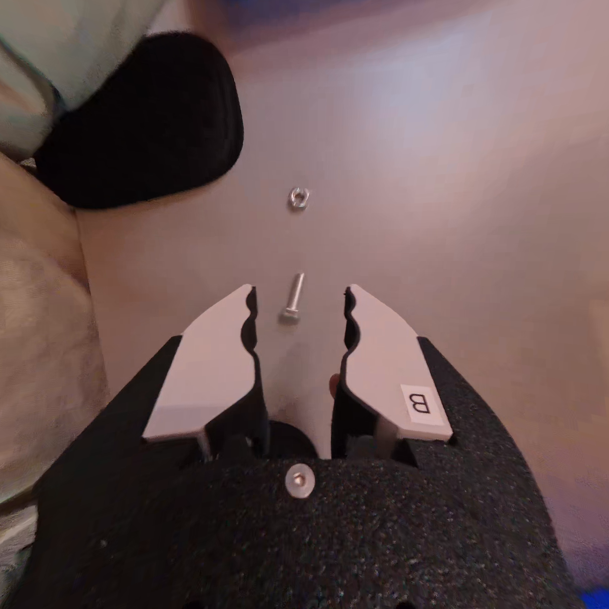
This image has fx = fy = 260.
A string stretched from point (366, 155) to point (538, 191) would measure 0.144m.
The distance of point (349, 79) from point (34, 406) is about 0.366m.
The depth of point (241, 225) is 0.226m.
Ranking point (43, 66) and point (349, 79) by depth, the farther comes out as point (349, 79).
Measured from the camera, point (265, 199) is 0.225m away.
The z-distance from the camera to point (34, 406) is 0.194m.
